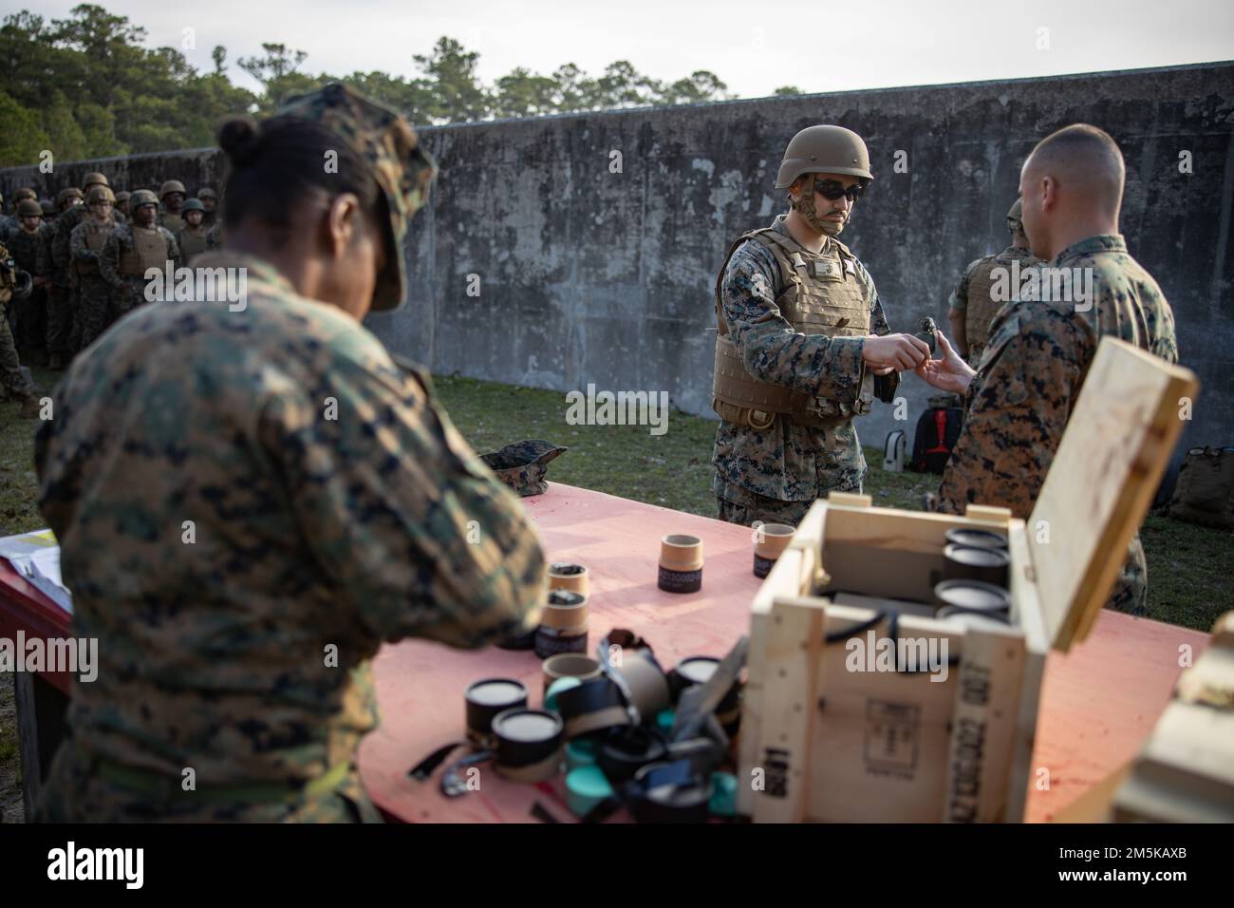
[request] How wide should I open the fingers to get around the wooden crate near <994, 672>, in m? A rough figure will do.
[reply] 0.3 m
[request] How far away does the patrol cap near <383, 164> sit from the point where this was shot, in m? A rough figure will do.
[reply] 1.4 m
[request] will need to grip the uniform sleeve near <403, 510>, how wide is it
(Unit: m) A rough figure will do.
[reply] 0.2 m
